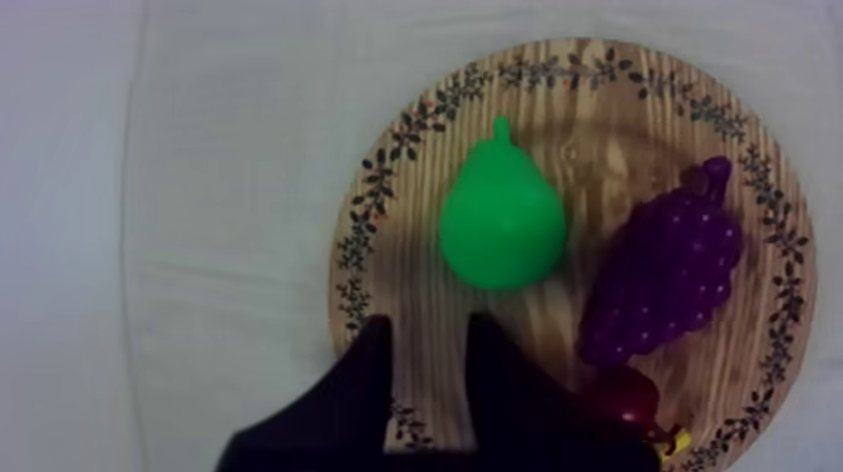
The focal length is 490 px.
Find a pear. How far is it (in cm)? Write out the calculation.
Location: (501, 224)
Edges: (461, 168), (538, 280)
Apparent size = √((538 - 461)² + (280 - 168)²) = 136 px
True size ≈ 7.3 cm
Depth = focal length × true size / apparent size = 490 × 7.3 / 136 = 26.3 cm
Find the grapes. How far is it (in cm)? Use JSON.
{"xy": [664, 279], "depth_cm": 23.4}
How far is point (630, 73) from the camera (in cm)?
26.6
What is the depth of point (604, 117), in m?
0.277
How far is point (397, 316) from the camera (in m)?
0.318
